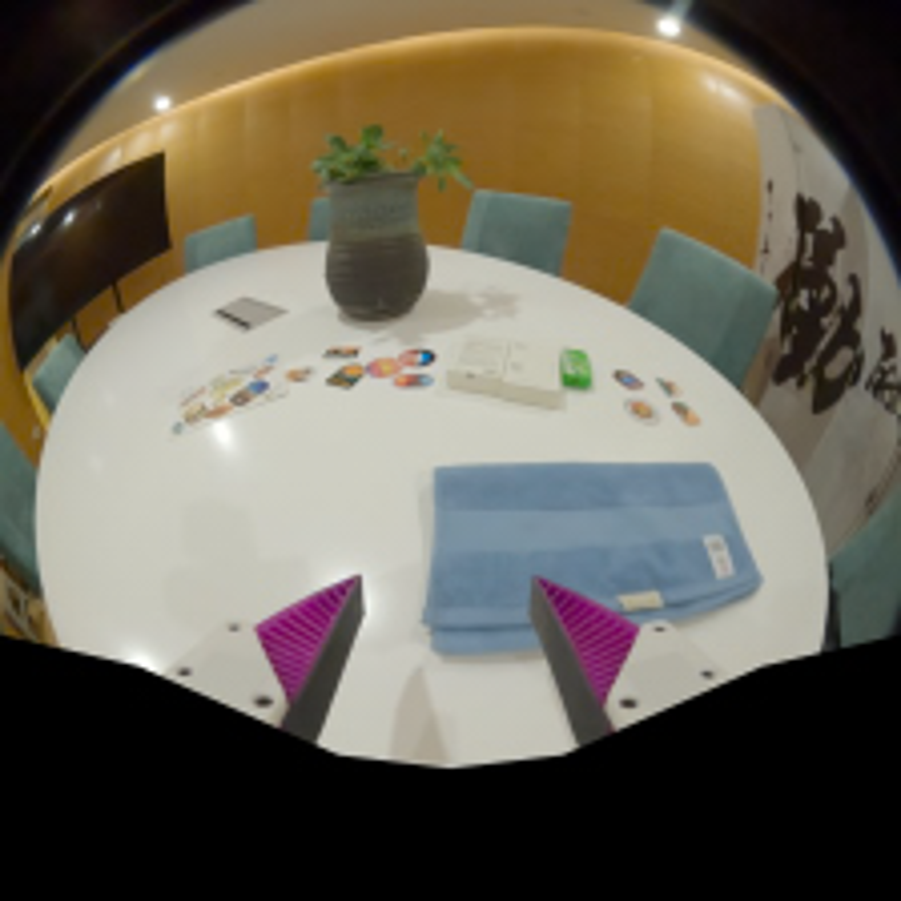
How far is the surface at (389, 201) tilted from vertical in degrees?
1 degree
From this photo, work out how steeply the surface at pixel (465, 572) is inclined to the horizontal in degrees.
2 degrees
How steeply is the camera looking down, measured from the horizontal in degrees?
45 degrees
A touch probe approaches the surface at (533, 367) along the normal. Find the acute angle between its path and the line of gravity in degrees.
1 degree
